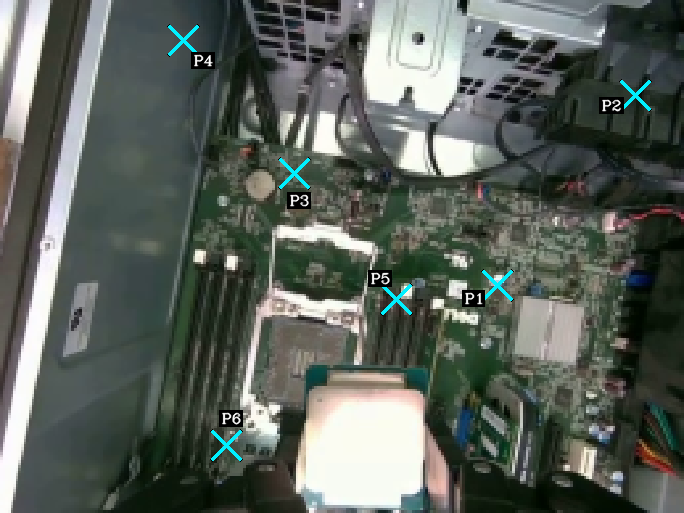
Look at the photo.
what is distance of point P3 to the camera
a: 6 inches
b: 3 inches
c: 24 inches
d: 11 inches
d
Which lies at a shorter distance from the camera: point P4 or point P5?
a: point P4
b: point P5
a
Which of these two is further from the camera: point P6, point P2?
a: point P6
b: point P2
a
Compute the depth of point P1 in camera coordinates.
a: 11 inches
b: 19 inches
a
